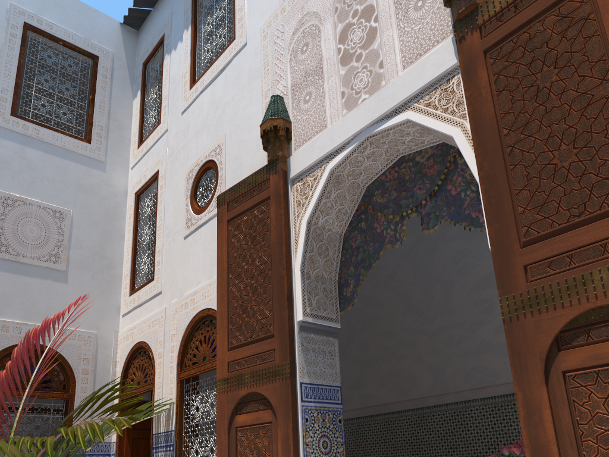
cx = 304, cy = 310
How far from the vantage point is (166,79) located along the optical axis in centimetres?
446

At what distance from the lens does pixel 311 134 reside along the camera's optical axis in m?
2.73

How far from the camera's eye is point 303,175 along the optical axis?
273 centimetres

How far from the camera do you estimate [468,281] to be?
4.54m

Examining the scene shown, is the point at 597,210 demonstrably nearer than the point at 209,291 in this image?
Yes

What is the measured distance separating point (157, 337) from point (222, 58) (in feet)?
6.69

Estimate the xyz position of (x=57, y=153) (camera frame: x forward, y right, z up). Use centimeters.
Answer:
(440, -209, 133)

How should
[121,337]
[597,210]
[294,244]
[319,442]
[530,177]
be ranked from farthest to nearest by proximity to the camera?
[121,337] > [294,244] > [319,442] > [530,177] > [597,210]

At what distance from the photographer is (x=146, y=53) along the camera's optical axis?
4.98m

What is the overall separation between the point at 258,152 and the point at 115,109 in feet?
8.20

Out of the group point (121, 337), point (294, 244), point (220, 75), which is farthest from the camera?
point (121, 337)

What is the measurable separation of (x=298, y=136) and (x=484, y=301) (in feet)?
7.78

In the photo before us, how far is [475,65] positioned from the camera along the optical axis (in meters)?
1.92

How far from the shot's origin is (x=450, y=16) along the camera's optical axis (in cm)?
214

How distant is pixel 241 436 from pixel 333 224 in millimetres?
1194

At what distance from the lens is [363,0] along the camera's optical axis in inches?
102

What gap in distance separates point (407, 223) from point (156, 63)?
110 inches

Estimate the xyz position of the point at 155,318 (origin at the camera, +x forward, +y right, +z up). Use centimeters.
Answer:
(384, -110, -6)

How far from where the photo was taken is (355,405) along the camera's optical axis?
17.4 feet

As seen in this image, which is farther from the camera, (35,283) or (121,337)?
(121,337)

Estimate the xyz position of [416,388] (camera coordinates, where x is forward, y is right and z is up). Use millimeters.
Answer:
(4780, 1029, -710)

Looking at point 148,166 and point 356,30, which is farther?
point 148,166

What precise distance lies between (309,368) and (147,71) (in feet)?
12.7
